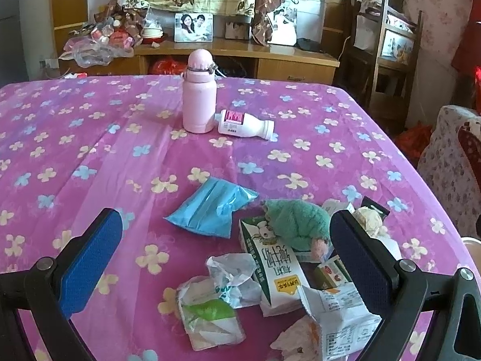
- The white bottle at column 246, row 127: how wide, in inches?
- 2 in.
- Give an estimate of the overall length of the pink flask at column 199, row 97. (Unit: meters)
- 0.17 m.
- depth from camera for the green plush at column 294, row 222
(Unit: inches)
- 10 in.
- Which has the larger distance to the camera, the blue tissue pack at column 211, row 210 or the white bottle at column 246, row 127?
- The white bottle.
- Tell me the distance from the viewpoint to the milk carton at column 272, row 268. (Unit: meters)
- 0.23 m.
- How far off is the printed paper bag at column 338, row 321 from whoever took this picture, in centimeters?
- 16 cm.
